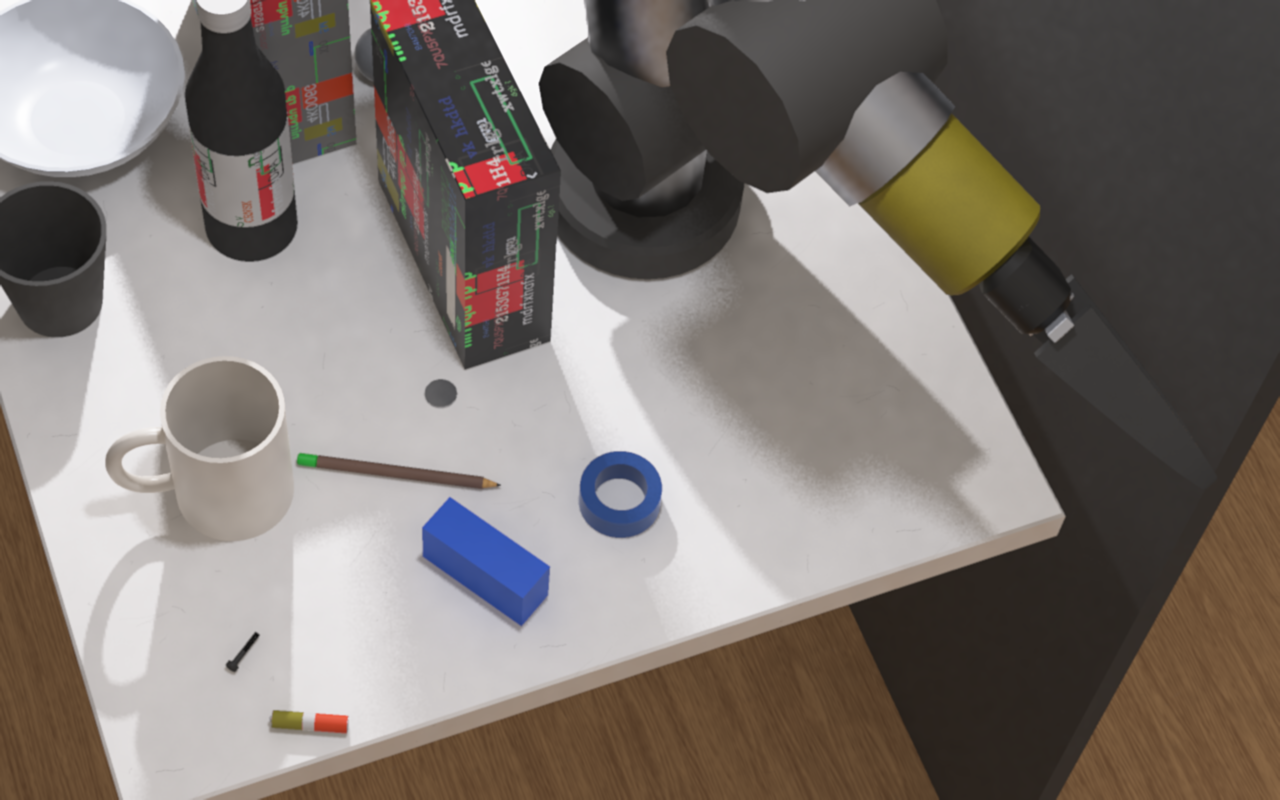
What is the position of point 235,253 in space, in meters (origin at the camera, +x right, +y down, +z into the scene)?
(-0.259, -0.094, 1.603)

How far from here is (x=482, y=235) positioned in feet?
4.777

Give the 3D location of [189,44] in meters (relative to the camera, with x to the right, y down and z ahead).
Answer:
(-0.305, -0.241, 1.696)

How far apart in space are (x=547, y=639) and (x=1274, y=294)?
46.6 cm

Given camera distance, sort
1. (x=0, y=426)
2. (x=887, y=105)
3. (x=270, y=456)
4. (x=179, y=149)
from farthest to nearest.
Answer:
(x=0, y=426) > (x=179, y=149) > (x=270, y=456) > (x=887, y=105)

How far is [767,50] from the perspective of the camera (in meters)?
1.224

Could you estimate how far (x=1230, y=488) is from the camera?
2468mm

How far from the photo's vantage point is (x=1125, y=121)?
1.535 meters

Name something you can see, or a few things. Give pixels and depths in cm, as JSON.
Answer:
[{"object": "box", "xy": [465, 174], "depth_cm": 142.7}, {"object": "mug", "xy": [219, 426], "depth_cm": 152.1}]

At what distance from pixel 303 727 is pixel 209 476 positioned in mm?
154

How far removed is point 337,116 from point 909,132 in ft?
1.640

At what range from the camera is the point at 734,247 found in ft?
5.377

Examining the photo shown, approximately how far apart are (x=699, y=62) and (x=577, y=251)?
0.373 meters

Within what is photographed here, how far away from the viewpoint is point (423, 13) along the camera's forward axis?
1.484 metres

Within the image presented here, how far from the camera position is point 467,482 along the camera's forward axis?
5.021ft

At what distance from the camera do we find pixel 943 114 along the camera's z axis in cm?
126.7

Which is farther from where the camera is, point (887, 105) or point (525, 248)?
point (525, 248)

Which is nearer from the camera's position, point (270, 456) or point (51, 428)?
point (270, 456)
